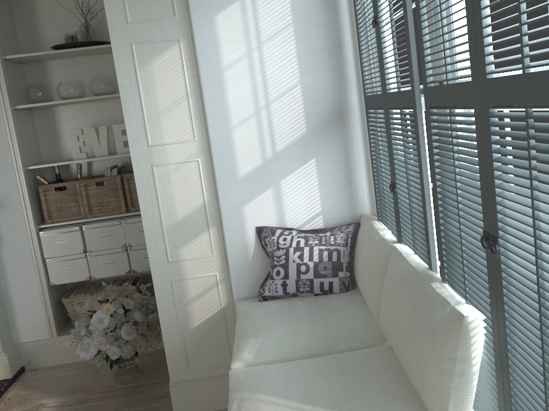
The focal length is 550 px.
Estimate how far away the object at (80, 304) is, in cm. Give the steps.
Edge pixels: (91, 283), (69, 316)
Physical size ≈ 28.8 cm
Size in pixels = √((91 − 69)² + (316 − 283)²) = 40 px
Distance from the camera = focal length × physical size ÷ size in pixels = 550 × 28.8 ÷ 40 = 396.0 cm
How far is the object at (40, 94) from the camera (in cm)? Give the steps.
Edge pixels: (24, 93), (52, 93)
Physical size ≈ 19.3 cm
Size in pixels = 52 − 24 = 28 px
Distance from the camera = focal length × physical size ÷ size in pixels = 550 × 19.3 ÷ 28 = 379.1 cm
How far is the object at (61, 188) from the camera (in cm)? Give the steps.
Edge pixels: (58, 165), (61, 202)
Physical size ≈ 27.1 cm
Size in pixels = √((61 − 58)² + (202 − 165)²) = 37 px
Distance from the camera = focal length × physical size ÷ size in pixels = 550 × 27.1 ÷ 37 = 402.8 cm
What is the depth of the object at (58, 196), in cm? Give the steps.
Edge pixels: (40, 199), (82, 199)
Physical size ≈ 29.4 cm
Size in pixels = 82 − 40 = 42 px
Distance from the camera = focal length × physical size ÷ size in pixels = 550 × 29.4 ÷ 42 = 385.0 cm
